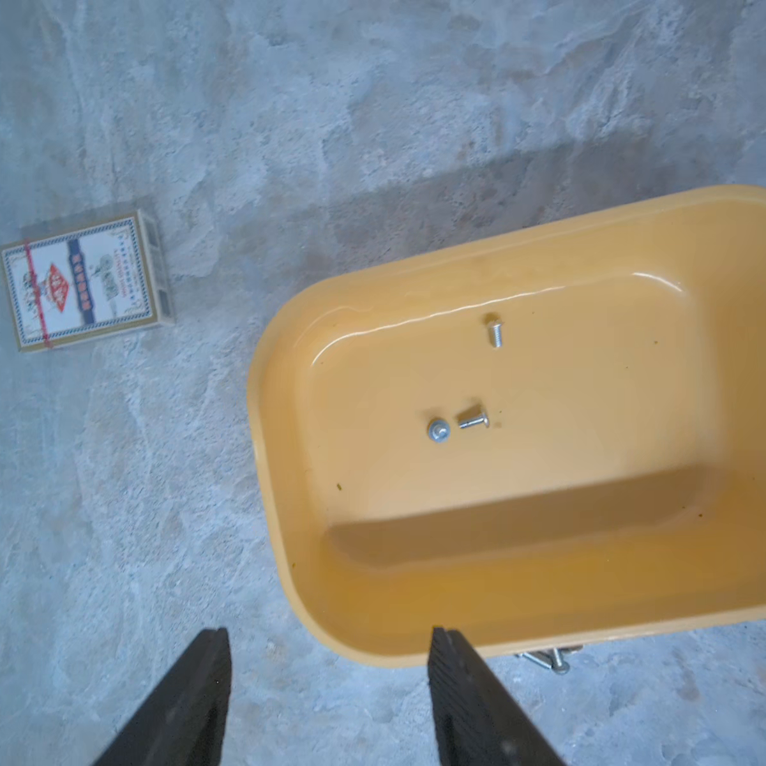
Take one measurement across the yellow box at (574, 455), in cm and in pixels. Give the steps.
Actual span ≈ 16.2 cm
Edges: (520, 231), (618, 639)
Apparent span = √((618 - 520)² + (639 - 231)²) = 420 px
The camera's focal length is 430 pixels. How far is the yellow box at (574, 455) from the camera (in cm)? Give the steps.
Distance from the camera = focal length · actual span / apparent span = 430 · 16.2 / 420 = 16.6 cm
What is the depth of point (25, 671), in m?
0.28
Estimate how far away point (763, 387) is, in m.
0.20
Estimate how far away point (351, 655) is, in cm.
18.9
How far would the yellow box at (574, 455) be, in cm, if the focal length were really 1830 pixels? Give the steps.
Distance from the camera = focal length · actual span / apparent span = 1830 · 16.2 / 420 = 70.6 cm
